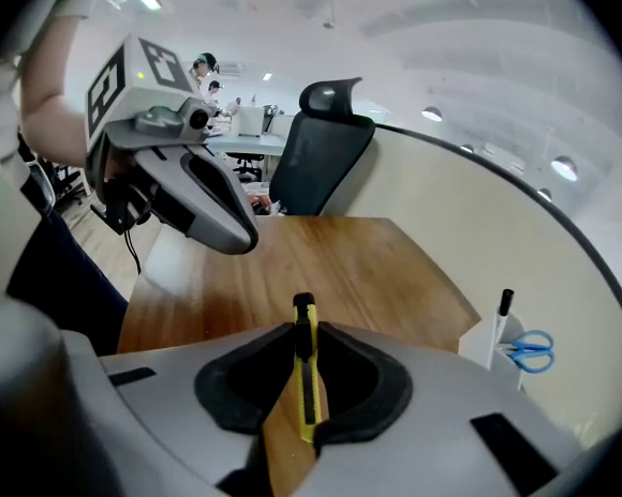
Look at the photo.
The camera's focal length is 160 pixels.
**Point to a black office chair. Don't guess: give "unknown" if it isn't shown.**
(327, 141)

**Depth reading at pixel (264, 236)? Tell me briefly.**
Roughly 0.301 m.

